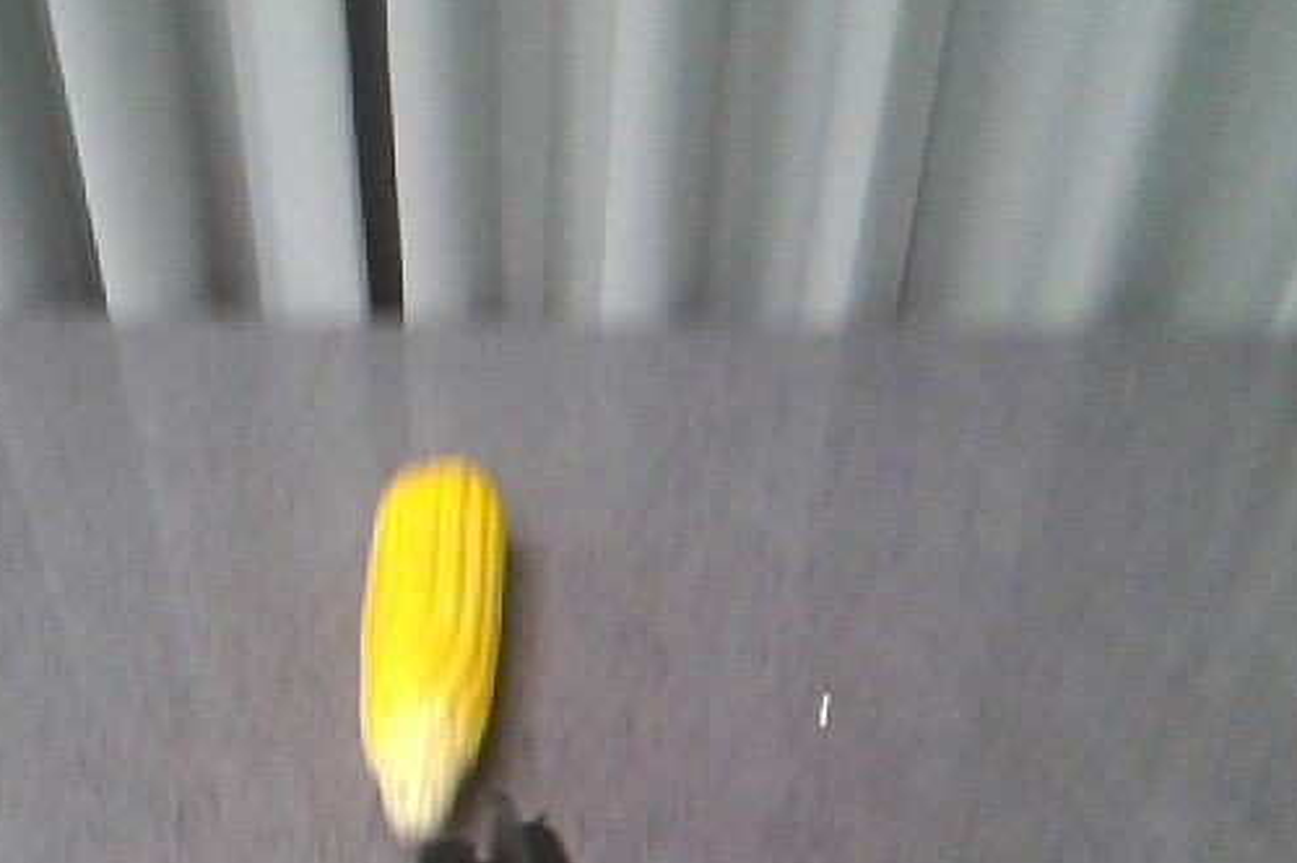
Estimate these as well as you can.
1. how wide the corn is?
Around 4.6 cm
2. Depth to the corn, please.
Around 43.3 cm
